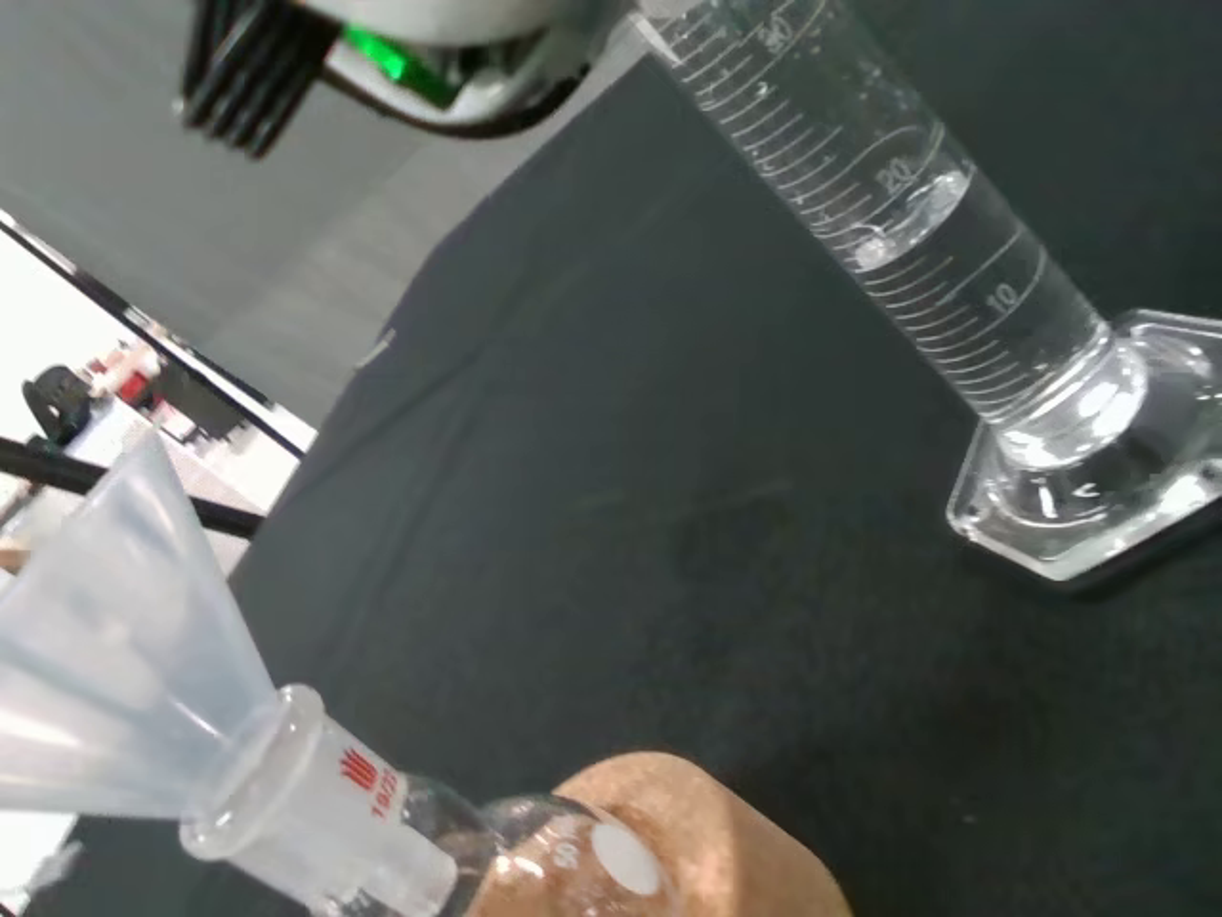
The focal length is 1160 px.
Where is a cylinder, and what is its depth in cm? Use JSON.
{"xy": [791, 77], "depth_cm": 17.5}
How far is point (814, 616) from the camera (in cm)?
24.9
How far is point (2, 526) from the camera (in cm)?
248.0
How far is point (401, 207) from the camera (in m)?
1.786
